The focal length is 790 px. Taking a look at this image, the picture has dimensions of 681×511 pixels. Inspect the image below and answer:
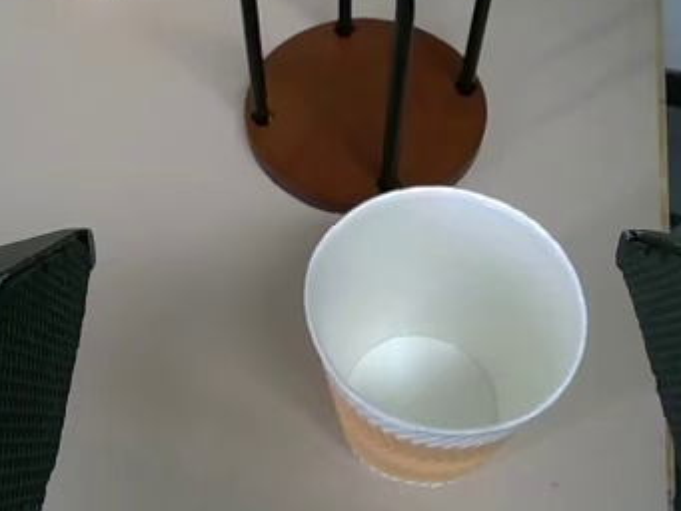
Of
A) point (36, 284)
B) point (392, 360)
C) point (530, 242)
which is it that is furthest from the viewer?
point (392, 360)

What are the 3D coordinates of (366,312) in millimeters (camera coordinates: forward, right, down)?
(264, 8, 18)

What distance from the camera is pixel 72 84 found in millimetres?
358

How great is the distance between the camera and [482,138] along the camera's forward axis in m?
0.334

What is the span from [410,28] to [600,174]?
0.122 meters

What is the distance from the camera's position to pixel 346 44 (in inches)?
14.15

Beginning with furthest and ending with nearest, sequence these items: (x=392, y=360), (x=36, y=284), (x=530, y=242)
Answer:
(x=392, y=360)
(x=530, y=242)
(x=36, y=284)

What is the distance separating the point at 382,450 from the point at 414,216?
0.225 feet

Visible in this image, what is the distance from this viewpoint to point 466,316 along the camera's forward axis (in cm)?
26.7

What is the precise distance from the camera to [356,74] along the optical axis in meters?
0.351

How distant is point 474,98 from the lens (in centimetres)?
34.3

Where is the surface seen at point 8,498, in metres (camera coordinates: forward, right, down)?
(0.075, -0.032, 0.024)

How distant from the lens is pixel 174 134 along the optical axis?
34.3 centimetres

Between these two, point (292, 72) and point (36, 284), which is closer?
point (36, 284)

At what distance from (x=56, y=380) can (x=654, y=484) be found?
23.7cm

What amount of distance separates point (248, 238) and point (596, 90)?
0.167 m

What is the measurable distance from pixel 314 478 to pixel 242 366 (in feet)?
0.157

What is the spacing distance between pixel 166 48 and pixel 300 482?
21.1cm

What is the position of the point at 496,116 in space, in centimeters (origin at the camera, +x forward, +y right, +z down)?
(34.6, 6.7, -6.1)

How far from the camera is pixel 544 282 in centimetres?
22.6

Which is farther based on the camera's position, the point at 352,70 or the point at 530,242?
the point at 352,70

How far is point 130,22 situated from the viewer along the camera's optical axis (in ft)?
1.231
